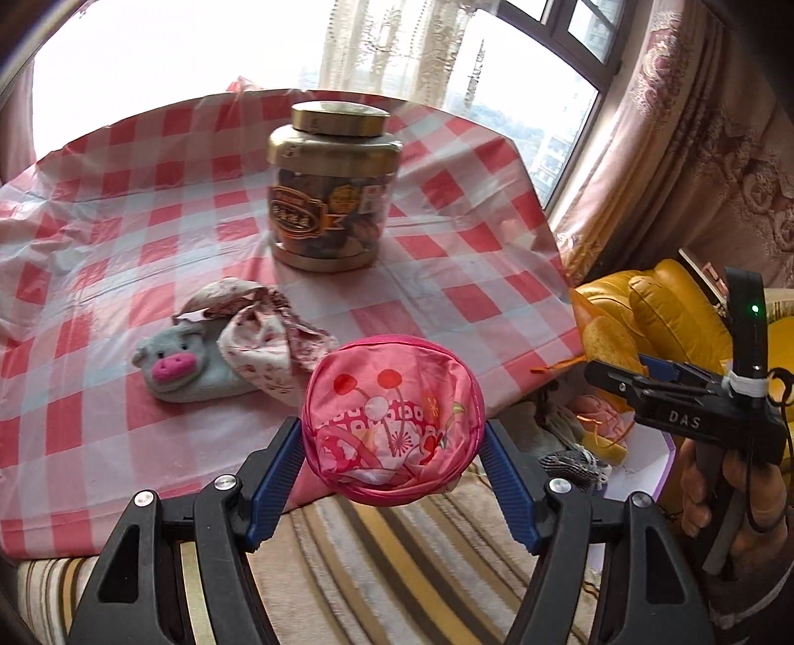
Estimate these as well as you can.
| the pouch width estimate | 6.7 centimeters |
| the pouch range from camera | 10.1 centimeters |
